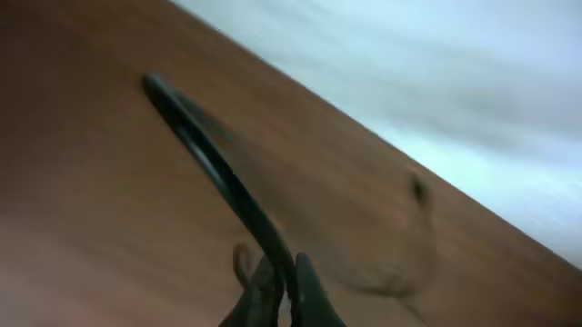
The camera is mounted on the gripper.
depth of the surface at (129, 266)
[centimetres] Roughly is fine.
42 cm
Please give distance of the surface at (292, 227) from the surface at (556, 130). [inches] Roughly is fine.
16 in
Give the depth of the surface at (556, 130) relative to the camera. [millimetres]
408 mm
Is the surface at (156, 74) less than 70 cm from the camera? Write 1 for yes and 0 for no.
1
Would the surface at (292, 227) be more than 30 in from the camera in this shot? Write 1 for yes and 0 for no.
0
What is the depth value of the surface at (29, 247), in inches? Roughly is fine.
15 in
